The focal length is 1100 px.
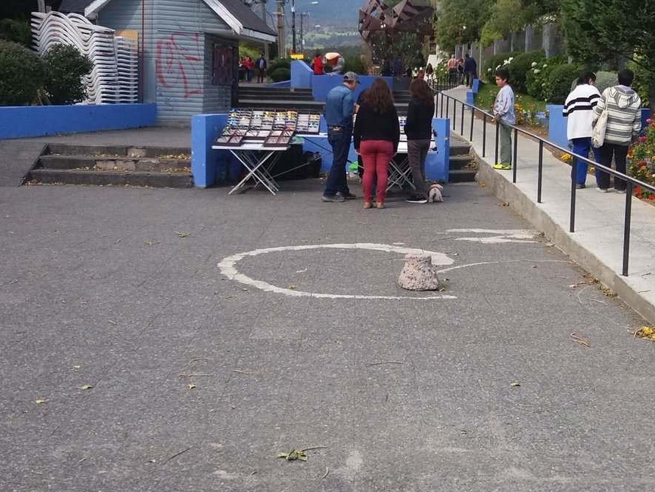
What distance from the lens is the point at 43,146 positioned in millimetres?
19561

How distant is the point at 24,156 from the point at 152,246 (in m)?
8.08

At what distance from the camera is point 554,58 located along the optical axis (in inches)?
1177

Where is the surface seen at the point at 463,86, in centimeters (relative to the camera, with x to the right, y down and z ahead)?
(552, -646, 4403)

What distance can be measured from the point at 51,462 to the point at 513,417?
94.0 inches

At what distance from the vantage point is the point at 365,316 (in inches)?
330

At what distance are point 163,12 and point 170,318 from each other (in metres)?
22.8

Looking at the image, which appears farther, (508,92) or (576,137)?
(508,92)

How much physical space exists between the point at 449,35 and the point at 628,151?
53076 millimetres

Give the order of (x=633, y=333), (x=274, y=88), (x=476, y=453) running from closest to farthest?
(x=476, y=453), (x=633, y=333), (x=274, y=88)

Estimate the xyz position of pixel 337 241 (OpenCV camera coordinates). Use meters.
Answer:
(0.11, -0.05, 12.14)

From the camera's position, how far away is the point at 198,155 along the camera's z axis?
17.5 m

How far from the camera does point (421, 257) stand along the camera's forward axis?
9.63 metres

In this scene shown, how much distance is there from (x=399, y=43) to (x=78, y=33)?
47.5ft

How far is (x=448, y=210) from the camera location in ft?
49.8

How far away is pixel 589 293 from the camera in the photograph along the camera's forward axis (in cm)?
938

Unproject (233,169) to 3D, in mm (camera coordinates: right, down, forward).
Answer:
(-1537, -1272, 18326)

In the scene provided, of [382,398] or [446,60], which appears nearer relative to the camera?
[382,398]

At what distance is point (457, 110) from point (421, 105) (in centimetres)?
1602

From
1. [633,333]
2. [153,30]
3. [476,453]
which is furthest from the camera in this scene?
[153,30]

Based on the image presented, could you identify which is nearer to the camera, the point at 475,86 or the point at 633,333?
the point at 633,333

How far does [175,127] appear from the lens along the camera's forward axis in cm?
2752

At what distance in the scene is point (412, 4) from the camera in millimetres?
37876
